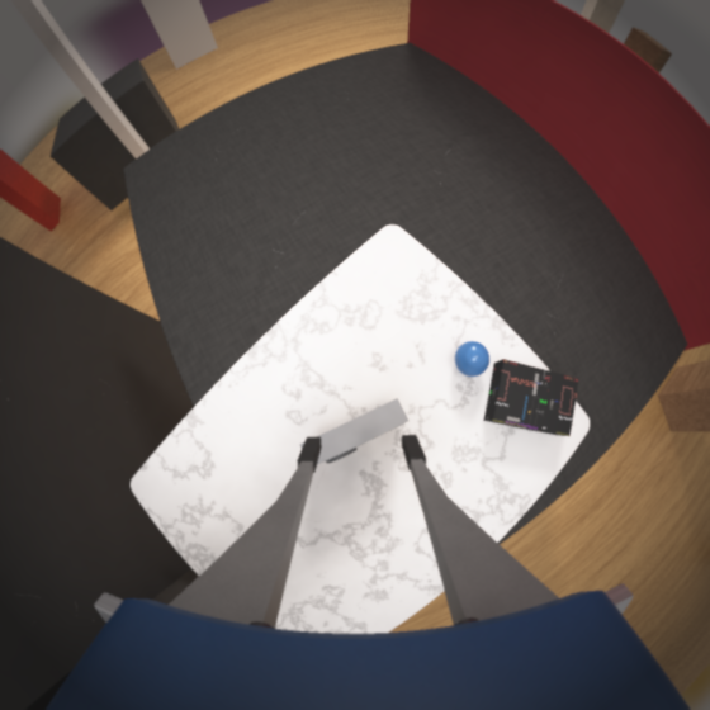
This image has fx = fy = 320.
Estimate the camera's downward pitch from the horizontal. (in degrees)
79
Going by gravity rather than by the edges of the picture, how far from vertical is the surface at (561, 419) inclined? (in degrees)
90
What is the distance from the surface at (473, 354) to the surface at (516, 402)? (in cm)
7.9
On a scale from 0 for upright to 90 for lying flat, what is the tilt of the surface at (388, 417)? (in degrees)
90
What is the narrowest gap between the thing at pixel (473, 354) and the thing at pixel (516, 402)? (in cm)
1.4
